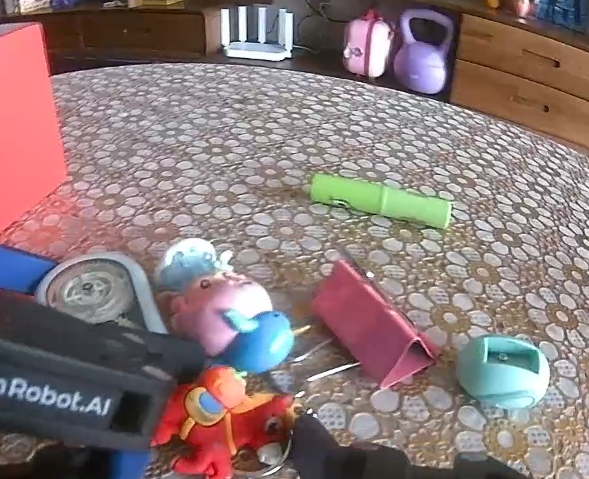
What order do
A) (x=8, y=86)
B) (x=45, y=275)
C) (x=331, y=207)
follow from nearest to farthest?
(x=45, y=275) → (x=8, y=86) → (x=331, y=207)

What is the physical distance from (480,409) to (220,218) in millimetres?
167

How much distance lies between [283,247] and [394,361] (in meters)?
0.097

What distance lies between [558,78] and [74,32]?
1769 mm

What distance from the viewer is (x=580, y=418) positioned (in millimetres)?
178

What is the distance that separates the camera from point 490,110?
1.415 meters

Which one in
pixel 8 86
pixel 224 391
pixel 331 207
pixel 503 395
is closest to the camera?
pixel 224 391

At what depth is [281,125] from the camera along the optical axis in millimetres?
383

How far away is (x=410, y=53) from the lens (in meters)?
1.444

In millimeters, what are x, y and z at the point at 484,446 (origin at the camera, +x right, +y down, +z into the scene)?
(73, 74, 165)

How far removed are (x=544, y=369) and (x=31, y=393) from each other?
0.578ft

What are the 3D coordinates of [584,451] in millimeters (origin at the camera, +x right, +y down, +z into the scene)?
(121, 79, 164)

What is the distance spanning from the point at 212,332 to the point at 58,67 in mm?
2403

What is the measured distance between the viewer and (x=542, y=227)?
298 millimetres

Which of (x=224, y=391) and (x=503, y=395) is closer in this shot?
(x=224, y=391)

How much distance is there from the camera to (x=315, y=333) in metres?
0.206

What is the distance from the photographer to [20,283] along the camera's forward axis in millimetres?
189

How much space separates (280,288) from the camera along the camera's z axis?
0.228 metres

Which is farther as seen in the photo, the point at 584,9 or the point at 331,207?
the point at 584,9

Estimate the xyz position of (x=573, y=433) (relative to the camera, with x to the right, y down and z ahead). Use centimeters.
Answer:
(11.9, 7.4, 17.1)

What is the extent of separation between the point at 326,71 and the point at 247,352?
1.563m

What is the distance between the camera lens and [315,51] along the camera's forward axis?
178.6 centimetres

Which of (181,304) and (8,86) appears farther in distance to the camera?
(8,86)
